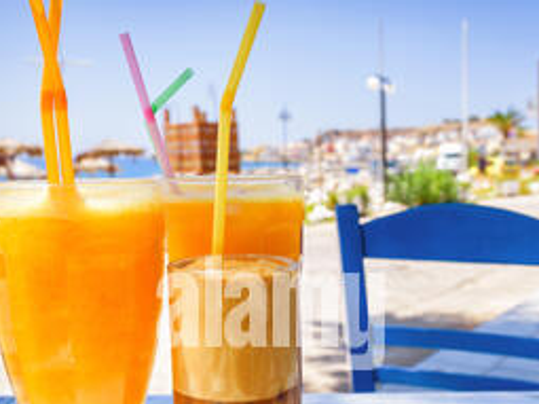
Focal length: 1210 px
* **the pink straw near (146, 106) grasp width:** 5mm
* **sensor-to-pink straw near (146, 106) distance:** 605mm
